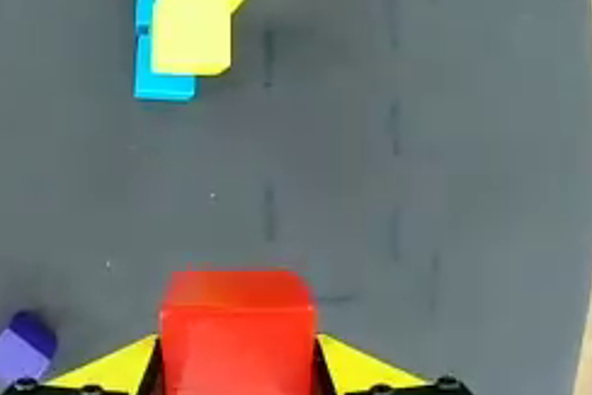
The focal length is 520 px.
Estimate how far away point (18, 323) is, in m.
0.248
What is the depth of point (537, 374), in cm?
35.9
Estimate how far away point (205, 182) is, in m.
0.292
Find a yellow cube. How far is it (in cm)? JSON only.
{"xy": [188, 30], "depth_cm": 20.1}
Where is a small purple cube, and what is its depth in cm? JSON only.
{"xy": [23, 355], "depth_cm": 23.7}
